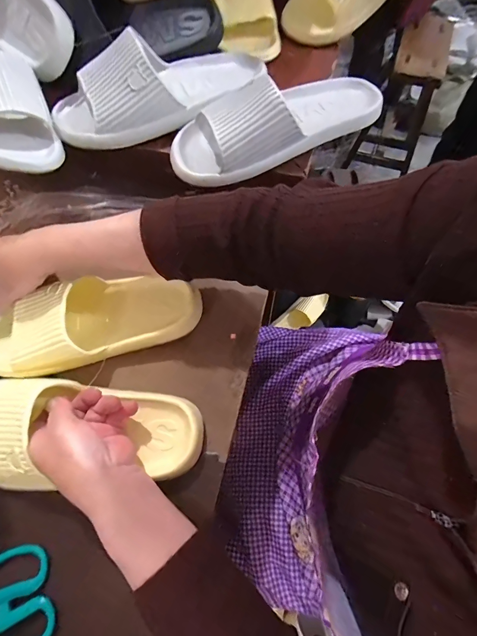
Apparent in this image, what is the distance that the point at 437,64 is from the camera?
1025 millimetres

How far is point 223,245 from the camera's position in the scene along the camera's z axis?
29.2 cm

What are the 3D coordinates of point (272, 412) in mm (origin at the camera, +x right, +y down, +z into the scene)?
(58, 160, 549)

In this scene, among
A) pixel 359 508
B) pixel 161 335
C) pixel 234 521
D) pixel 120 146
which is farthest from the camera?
pixel 234 521

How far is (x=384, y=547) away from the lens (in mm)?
220

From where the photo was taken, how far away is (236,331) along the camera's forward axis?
388 millimetres

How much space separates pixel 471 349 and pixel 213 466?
26.6cm

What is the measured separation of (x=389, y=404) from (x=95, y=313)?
32.6cm

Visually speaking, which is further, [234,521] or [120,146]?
[234,521]

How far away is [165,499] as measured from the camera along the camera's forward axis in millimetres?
288

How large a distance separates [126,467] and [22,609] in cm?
16.7

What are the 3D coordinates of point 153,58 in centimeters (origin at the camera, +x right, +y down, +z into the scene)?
(-11.2, -34.2, 42.6)

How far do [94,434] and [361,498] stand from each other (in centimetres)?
22.6

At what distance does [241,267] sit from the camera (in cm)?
30.7

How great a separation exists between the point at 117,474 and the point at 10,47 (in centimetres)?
54.7

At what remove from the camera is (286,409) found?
531 millimetres

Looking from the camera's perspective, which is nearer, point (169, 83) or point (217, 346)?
point (217, 346)

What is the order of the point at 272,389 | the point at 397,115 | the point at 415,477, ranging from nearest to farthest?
the point at 415,477, the point at 272,389, the point at 397,115

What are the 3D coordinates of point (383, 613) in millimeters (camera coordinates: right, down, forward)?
(91, 185, 203)

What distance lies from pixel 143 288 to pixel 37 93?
275 mm

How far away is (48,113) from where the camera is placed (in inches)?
15.74

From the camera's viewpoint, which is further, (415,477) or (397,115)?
(397,115)

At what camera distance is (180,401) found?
339 mm
